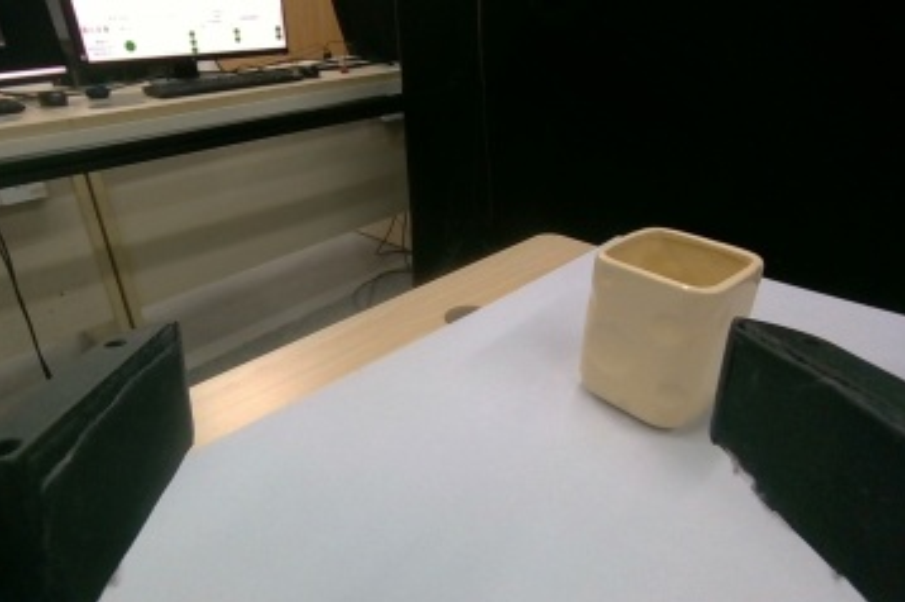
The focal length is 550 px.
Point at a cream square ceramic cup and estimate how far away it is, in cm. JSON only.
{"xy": [671, 360], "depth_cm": 33.5}
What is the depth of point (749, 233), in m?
0.963
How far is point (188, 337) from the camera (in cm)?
169.9
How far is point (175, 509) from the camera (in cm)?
32.3
